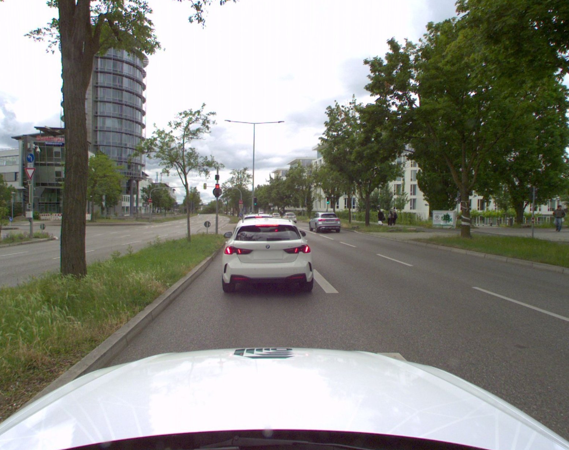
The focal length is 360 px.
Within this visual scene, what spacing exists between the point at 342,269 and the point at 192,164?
884 centimetres

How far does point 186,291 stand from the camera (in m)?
7.08

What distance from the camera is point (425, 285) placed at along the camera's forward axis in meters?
7.75

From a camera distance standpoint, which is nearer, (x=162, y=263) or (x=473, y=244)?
(x=162, y=263)

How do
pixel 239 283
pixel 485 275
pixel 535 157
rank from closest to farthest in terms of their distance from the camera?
pixel 239 283
pixel 485 275
pixel 535 157

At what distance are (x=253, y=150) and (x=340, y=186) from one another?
1079 cm

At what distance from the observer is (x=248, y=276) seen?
649cm

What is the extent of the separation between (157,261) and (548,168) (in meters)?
34.8

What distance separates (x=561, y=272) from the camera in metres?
9.40

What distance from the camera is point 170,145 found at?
1418cm

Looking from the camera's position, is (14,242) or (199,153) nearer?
(199,153)

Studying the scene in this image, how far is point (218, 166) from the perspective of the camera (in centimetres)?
1611

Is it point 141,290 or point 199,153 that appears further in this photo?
point 199,153

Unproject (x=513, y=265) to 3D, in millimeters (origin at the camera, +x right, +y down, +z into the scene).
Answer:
(6344, 1102, 10553)

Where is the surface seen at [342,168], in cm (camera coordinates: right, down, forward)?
(530, -526, 3400)

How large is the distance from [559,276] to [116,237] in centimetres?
2493

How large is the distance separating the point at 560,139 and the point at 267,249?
31.9m

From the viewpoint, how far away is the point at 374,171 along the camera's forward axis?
33.1 m

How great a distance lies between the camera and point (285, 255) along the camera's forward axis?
6654mm

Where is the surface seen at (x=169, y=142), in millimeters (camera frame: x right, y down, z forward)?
(-4733, -3325, 14070)

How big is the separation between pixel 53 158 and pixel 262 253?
69670 millimetres

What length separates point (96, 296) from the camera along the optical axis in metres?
5.21

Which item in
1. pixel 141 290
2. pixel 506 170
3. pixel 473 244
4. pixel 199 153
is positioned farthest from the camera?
pixel 506 170
